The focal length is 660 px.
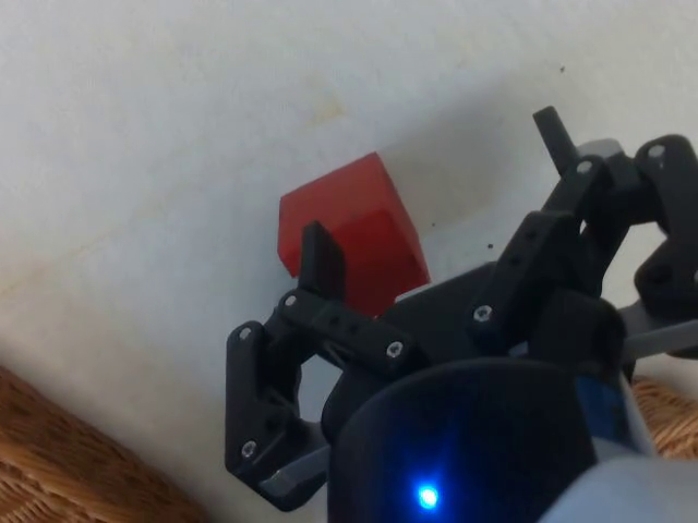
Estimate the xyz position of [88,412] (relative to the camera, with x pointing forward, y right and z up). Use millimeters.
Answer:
(373, -146, -78)

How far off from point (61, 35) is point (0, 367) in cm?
18.1

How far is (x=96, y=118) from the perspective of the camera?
0.280 m

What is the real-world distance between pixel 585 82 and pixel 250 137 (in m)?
0.145

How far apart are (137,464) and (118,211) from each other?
164 mm

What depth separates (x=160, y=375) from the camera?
361 mm

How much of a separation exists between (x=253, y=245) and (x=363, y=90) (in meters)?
0.091

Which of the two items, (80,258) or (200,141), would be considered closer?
(200,141)

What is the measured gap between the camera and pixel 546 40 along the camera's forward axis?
27.4 cm

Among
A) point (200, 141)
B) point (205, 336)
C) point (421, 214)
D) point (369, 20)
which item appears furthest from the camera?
point (205, 336)

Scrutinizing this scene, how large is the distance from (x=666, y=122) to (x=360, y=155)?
13.7 cm

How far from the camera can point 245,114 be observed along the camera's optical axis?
28.3cm

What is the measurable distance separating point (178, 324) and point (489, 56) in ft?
0.650

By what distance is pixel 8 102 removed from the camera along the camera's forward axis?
0.900 ft

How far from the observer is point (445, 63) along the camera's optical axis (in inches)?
10.88

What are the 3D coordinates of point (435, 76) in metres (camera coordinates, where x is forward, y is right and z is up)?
(0.279, 0.035, 0.082)

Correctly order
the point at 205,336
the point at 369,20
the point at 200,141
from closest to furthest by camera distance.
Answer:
the point at 369,20 → the point at 200,141 → the point at 205,336

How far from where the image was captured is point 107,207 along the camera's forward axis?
303 mm

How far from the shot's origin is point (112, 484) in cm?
35.5

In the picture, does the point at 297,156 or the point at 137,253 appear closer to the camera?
the point at 297,156

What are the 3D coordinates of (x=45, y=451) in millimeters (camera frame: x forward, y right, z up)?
(321, -146, -86)

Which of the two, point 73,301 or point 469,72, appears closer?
point 469,72

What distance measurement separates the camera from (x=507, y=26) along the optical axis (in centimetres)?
27.0
